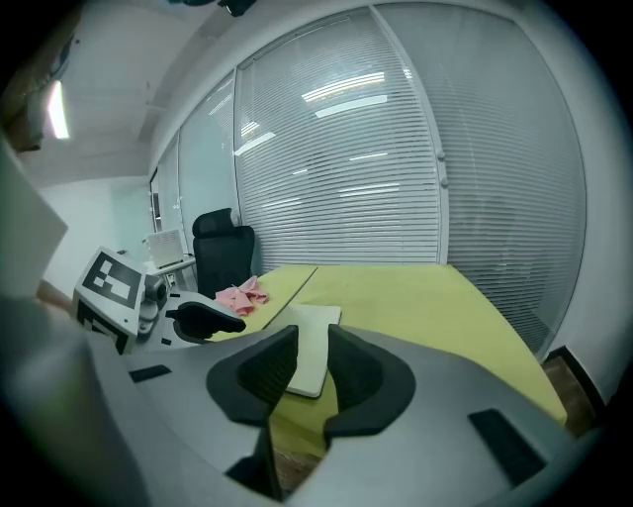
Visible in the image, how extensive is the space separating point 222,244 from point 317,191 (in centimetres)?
66.4

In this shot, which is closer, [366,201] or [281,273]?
[366,201]

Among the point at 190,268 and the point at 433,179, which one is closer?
the point at 433,179

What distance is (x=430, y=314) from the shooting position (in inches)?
10.27

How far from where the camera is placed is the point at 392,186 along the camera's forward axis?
533 mm

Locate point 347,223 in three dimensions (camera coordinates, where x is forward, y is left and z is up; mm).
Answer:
(639, -131, 118)

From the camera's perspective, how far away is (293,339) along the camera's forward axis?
95 mm

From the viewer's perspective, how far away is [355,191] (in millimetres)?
596

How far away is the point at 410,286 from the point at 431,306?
108mm

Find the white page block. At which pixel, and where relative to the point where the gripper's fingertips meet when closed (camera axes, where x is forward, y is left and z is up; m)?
(312, 352), offset (0.105, 0.002, -0.109)

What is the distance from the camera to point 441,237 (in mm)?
488

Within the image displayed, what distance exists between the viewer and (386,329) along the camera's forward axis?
0.253 m

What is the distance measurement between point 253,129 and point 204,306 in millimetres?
1009

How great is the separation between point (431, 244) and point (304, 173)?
0.642 m

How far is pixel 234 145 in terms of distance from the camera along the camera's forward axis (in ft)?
2.619

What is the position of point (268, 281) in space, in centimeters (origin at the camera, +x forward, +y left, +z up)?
(57.1, 19.6, -12.5)

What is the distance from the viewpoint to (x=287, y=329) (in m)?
0.096
